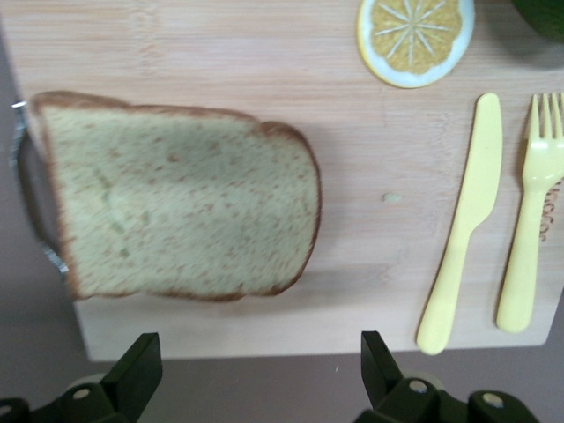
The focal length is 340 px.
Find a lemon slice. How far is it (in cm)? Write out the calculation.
Position in the image: (411, 40)
Edge pixels: (359, 44), (467, 44)
Span in pixels = 467 - 359 = 108 px
Actual span ≈ 5.6 cm
Distance = focal length · actual span / span in pixels = 340 · 5.6 / 108 = 17.6 cm
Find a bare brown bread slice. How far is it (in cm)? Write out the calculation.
Position in the image: (185, 202)
Edge pixels: (55, 194), (319, 198)
Span in pixels = √((319 - 55)² + (198 - 194)²) = 264 px
Actual span ≈ 15.3 cm
Distance = focal length · actual span / span in pixels = 340 · 15.3 / 264 = 19.7 cm
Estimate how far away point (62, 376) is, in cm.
25.0
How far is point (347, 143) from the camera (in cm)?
19.2
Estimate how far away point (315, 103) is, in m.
0.184
